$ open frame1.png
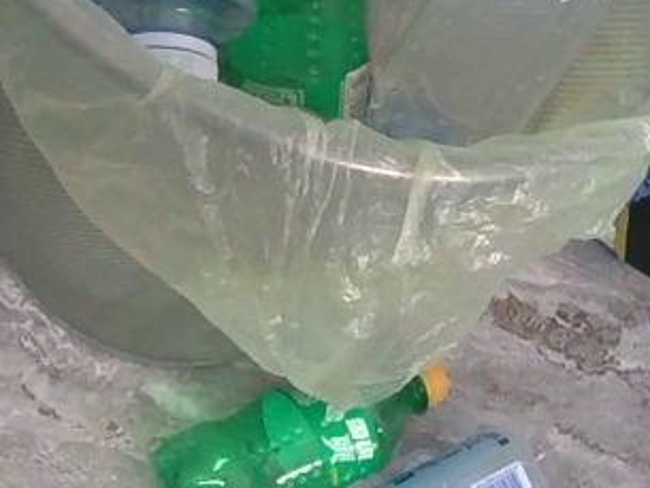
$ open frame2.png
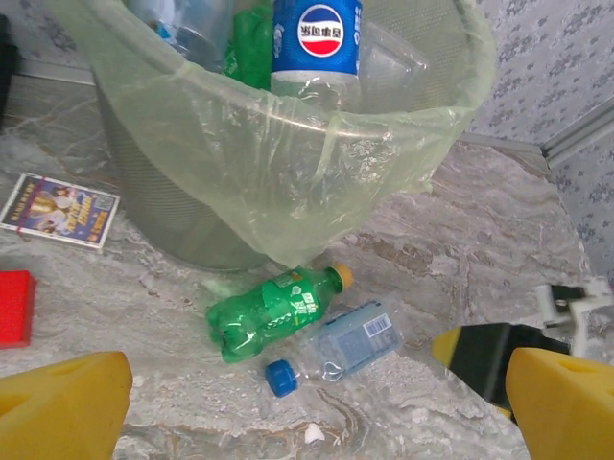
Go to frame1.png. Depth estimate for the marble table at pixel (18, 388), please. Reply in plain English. From the lens, the marble table at pixel (18, 388) is about 41.9 cm away.
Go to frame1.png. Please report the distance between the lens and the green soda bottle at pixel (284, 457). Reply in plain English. Looking through the camera, the green soda bottle at pixel (284, 457) is about 39.8 cm away.
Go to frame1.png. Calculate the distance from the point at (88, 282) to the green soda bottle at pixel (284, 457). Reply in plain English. The distance separating the point at (88, 282) and the green soda bottle at pixel (284, 457) is roughly 12.4 cm.
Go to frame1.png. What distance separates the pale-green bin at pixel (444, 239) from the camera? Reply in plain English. From the lens, the pale-green bin at pixel (444, 239) is about 19.9 cm away.
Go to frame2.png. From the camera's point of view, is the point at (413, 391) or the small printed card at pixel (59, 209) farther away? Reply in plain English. Of the small printed card at pixel (59, 209) and the point at (413, 391), the one sitting further away is the point at (413, 391).
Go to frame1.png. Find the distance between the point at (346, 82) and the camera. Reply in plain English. The point at (346, 82) has a depth from the camera of 33.0 cm.
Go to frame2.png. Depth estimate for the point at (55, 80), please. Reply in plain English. The camera depth at the point at (55, 80) is 43.2 cm.
